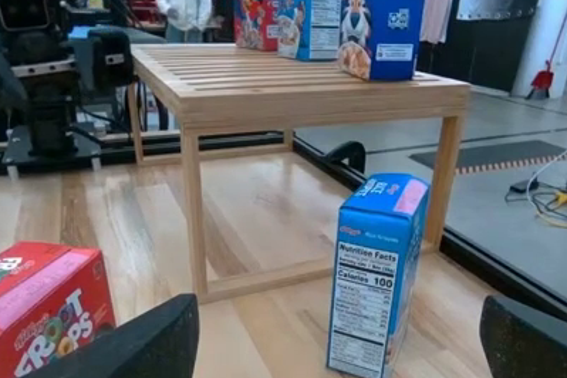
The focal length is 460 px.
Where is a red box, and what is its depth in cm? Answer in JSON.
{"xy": [3, 327], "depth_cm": 16.1}
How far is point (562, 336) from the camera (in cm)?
8.3
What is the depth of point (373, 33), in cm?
37.5
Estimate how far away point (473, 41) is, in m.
5.40
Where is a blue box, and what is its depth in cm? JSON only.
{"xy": [378, 279], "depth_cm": 27.2}
